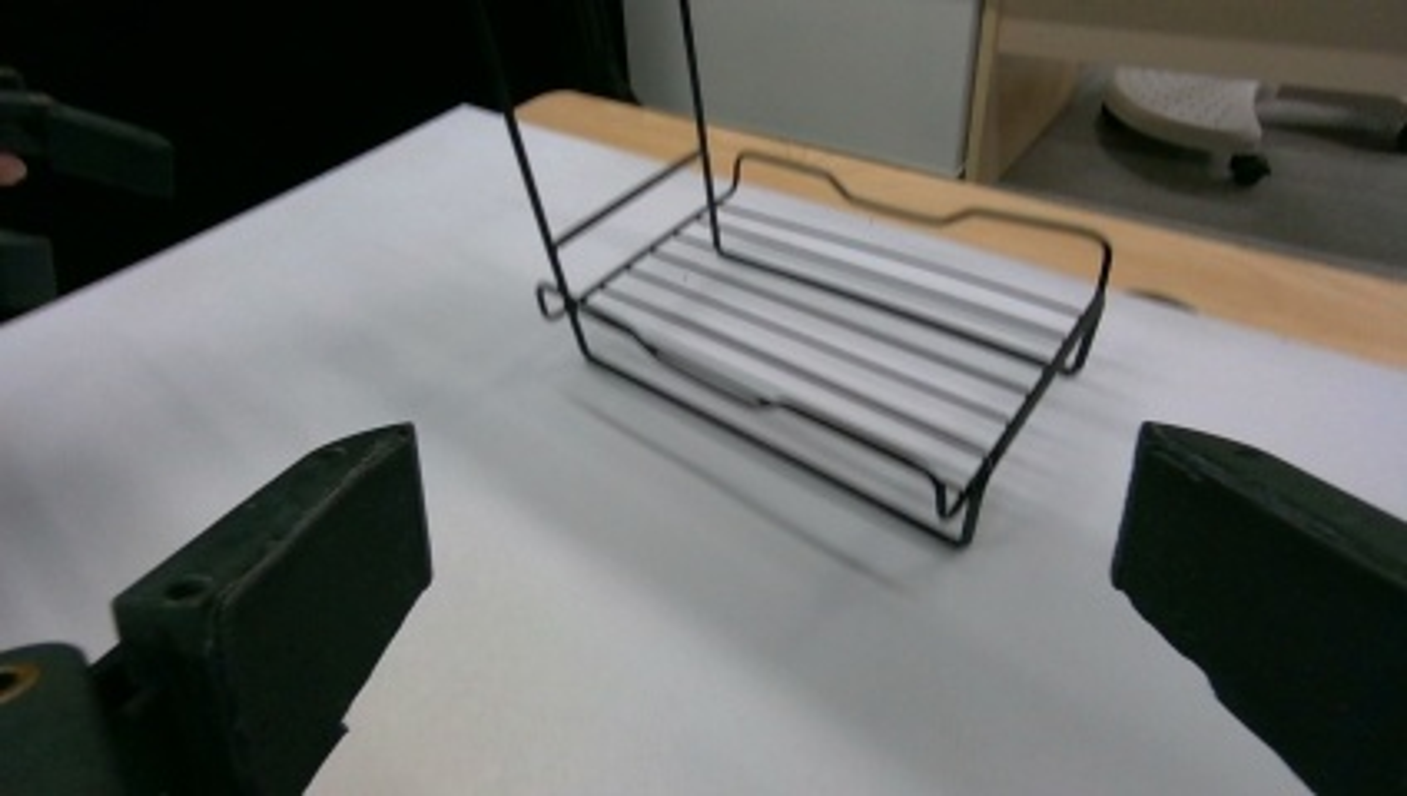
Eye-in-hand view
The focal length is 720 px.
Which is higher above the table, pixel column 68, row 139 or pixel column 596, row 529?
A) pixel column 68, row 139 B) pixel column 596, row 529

A

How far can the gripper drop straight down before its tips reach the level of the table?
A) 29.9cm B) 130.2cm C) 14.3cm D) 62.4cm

C

